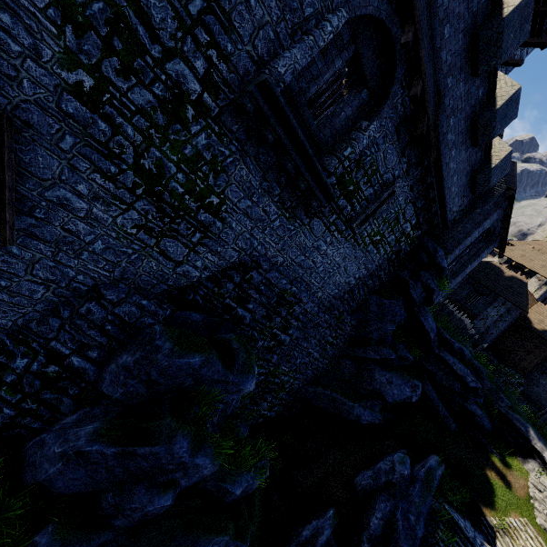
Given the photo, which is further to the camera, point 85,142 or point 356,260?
point 356,260

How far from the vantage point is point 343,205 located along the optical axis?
1041 cm

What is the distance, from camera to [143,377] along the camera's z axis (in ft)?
23.8

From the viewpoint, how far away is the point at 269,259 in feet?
33.3

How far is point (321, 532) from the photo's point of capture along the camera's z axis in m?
12.2

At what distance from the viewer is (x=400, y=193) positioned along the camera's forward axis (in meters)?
11.6

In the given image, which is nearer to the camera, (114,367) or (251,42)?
(251,42)

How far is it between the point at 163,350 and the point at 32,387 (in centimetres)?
339

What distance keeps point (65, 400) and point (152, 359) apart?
2639 millimetres

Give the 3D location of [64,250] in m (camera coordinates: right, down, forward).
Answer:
(-4.78, -0.54, 6.74)

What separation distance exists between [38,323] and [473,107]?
596 inches

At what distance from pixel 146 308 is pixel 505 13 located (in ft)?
42.4

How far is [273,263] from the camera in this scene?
10402 millimetres

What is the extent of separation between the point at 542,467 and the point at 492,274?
576 inches

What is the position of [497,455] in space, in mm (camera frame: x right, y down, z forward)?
(13920, 11278, 18015)

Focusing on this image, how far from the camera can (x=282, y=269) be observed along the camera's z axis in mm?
10721

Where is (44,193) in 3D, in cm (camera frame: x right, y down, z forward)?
(-459, -163, 591)

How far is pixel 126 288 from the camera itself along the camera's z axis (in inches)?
315

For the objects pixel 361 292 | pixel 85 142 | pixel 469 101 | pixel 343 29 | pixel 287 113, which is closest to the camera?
pixel 85 142

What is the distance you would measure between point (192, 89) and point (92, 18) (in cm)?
185

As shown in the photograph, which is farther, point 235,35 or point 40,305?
point 40,305

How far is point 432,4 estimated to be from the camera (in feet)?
23.2

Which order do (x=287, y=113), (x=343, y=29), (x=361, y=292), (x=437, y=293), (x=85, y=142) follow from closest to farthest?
(x=85, y=142) < (x=287, y=113) < (x=343, y=29) < (x=361, y=292) < (x=437, y=293)
